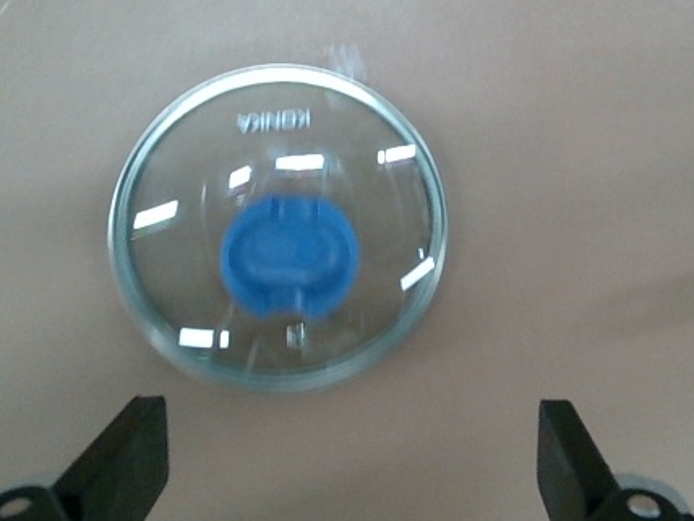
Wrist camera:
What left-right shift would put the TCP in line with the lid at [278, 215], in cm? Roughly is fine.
5 to the left

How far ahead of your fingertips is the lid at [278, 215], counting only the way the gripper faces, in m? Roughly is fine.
0.15

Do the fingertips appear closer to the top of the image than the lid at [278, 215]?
no

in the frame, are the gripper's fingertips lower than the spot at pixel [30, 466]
no

